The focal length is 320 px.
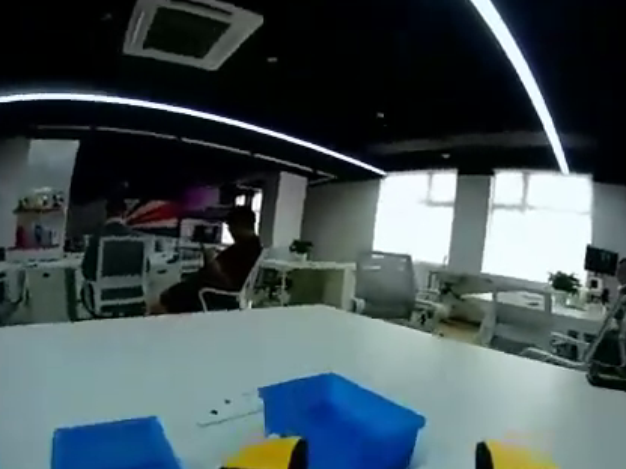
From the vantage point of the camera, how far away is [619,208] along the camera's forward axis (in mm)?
2822

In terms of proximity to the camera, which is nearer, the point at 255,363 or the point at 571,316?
the point at 255,363

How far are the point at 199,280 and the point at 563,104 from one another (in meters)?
3.633

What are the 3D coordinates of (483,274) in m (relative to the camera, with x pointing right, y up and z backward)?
(2.520, -0.531, -4.174)

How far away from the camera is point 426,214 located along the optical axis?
4938 mm

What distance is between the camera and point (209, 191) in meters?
3.173

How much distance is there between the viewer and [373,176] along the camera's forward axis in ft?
18.140

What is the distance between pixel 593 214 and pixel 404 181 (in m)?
3.165

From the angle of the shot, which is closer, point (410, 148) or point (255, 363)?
point (255, 363)

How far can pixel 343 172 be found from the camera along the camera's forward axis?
5.699 m

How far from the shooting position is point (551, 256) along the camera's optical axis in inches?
137.53

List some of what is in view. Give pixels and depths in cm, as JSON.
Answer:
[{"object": "white table", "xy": [540, 406], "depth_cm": 37.0}]

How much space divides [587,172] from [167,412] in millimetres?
5136

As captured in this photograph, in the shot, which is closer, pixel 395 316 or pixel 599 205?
pixel 395 316

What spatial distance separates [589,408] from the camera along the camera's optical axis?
1.089 feet

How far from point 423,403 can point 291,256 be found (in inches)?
172.78

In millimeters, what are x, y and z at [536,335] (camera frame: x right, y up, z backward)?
(1310, -561, -1451)

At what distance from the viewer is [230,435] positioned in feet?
1.033
